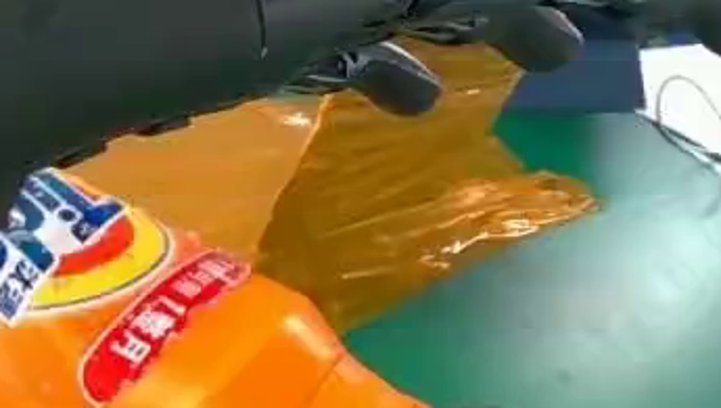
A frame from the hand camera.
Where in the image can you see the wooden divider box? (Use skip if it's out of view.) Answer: skip
Camera distance of the spot at pixel (x=11, y=312) (inches)? Answer: 8.6 inches
So how far is the bottle @ (x=151, y=398) from the spot at pixel (x=15, y=350) (inches)? (Use skip if it's out of view.) Answer: 1.3 inches
From this vantage point, how far off is the spot at pixel (x=239, y=302) (inches)? Answer: 8.7 inches
